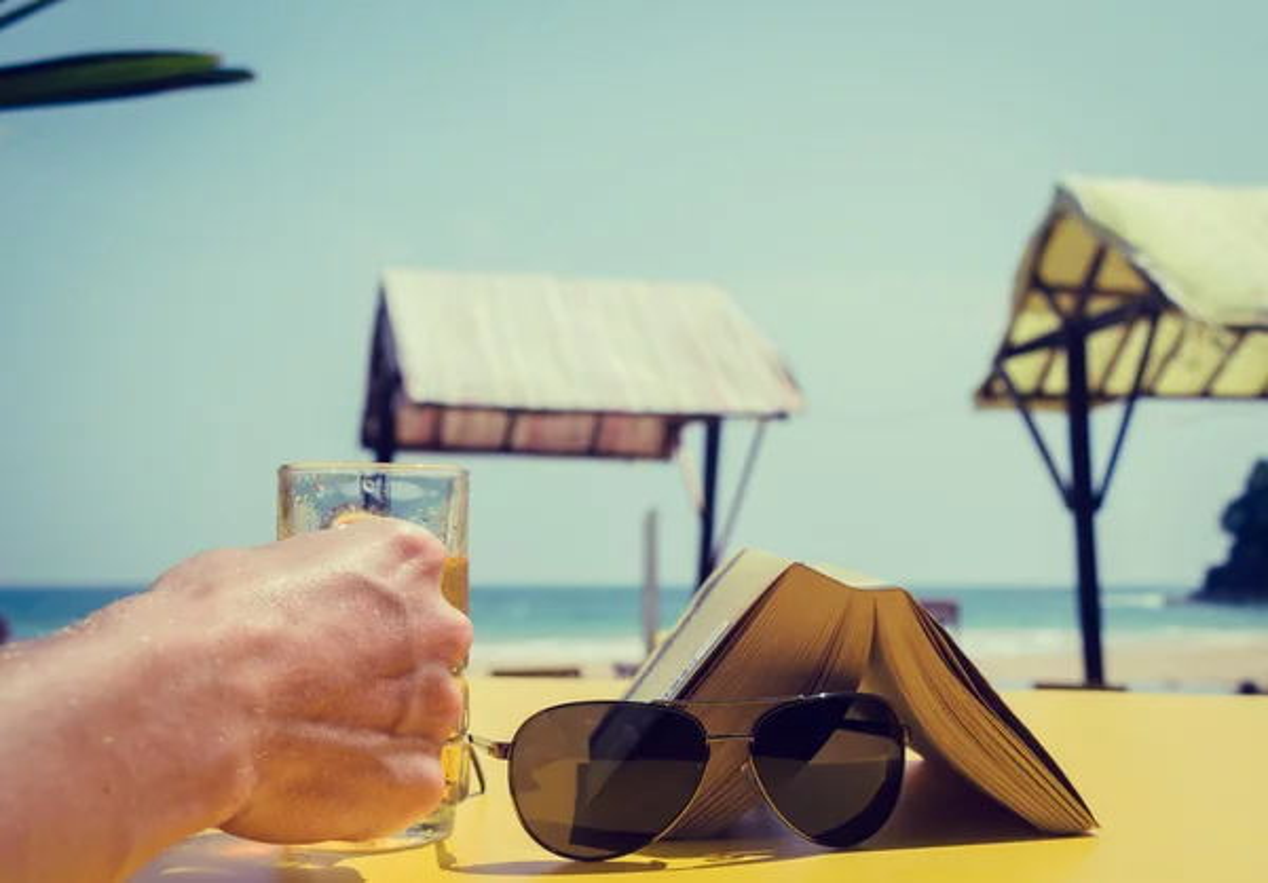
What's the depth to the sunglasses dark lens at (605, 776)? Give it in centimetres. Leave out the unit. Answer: 64.6
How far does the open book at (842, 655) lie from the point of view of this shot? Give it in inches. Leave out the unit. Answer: 25.6
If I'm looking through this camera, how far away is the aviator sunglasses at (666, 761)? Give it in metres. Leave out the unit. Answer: 0.632
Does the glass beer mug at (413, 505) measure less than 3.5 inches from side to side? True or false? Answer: True.
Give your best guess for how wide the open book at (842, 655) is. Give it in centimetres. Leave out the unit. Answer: 10.7
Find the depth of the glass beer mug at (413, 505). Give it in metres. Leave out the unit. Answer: 0.629
